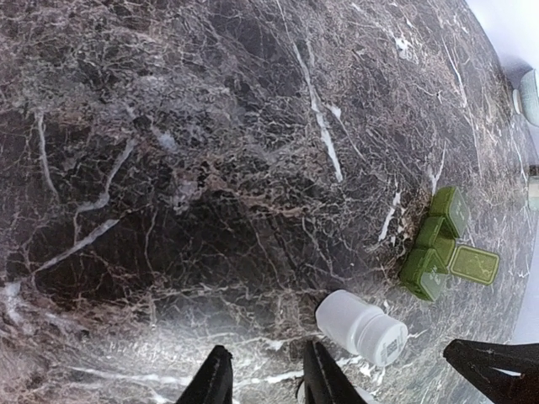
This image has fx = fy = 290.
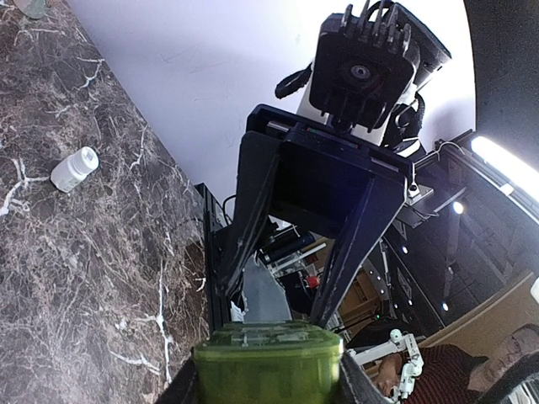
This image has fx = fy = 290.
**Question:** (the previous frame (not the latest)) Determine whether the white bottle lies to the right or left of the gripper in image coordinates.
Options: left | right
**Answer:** right

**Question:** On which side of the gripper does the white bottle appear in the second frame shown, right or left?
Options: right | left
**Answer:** left

